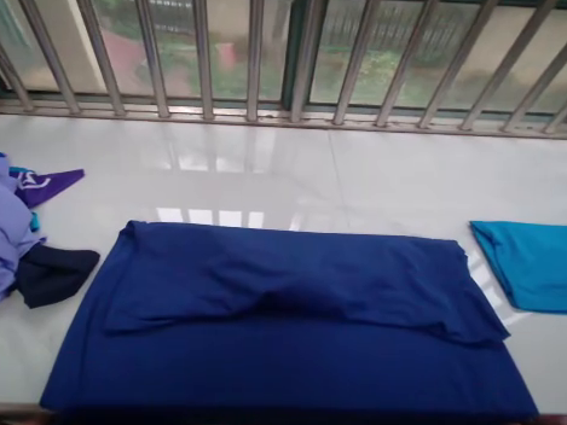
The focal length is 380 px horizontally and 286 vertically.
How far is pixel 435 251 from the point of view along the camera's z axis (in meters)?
0.585

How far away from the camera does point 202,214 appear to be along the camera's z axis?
1.268 m

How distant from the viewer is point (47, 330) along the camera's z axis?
478 millimetres

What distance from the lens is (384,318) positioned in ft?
1.666

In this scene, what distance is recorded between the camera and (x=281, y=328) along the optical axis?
0.488m

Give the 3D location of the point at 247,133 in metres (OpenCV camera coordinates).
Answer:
(-0.087, -0.256, 0.880)

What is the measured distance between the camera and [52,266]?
1.668ft

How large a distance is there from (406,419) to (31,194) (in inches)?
26.92

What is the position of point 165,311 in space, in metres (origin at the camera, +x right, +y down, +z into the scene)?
(-0.149, 0.161, 0.489)

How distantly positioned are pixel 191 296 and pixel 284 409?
197 mm

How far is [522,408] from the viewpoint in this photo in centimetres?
46.6

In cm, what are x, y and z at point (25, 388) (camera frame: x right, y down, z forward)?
(-28.2, 25.0, 43.0)

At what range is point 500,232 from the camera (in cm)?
62.8

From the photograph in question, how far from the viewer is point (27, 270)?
1.627 ft
